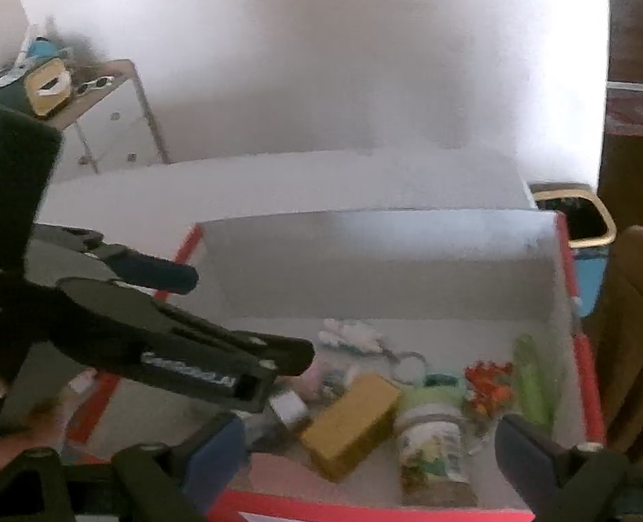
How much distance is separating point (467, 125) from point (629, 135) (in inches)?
51.03

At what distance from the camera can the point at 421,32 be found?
1.129m

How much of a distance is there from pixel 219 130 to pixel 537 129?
875mm

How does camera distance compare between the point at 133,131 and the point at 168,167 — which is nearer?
the point at 168,167

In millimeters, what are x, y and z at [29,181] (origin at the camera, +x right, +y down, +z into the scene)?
(-98, -28, 149)

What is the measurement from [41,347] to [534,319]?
346 millimetres

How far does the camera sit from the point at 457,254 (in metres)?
0.364

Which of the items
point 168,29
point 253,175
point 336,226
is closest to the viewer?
point 336,226

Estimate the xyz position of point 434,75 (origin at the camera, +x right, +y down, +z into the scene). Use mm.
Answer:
(273, -469, 1193)

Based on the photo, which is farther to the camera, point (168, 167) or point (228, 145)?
point (228, 145)

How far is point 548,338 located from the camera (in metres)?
0.357

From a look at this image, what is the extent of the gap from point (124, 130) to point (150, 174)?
0.649 m

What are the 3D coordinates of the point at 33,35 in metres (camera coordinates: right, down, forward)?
(-0.843, -0.665, 1.194)

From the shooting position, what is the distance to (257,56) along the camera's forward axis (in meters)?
1.252

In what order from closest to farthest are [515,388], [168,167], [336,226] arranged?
[515,388]
[336,226]
[168,167]

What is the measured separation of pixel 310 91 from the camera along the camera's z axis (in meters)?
1.292

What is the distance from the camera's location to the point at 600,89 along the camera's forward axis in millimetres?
1095

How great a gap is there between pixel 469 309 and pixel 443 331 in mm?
27

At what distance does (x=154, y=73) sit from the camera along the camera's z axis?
4.371ft

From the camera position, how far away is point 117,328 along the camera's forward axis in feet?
0.529

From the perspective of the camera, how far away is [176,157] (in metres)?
1.501

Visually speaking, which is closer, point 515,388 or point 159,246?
point 515,388

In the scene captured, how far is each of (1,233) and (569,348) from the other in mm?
268
